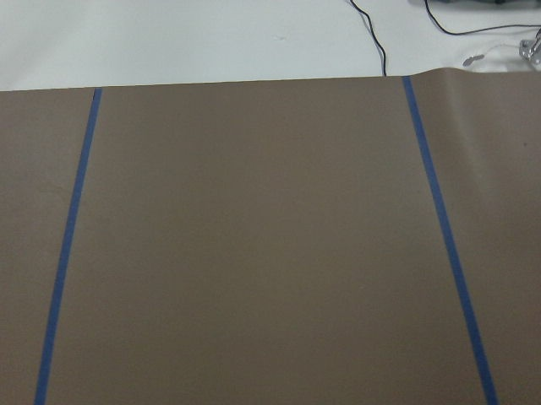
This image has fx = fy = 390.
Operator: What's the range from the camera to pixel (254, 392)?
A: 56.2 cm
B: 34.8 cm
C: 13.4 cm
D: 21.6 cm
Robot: B
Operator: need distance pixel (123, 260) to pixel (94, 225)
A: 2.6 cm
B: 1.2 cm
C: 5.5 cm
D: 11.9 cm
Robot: C
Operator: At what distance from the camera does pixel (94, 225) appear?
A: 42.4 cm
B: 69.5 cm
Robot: A
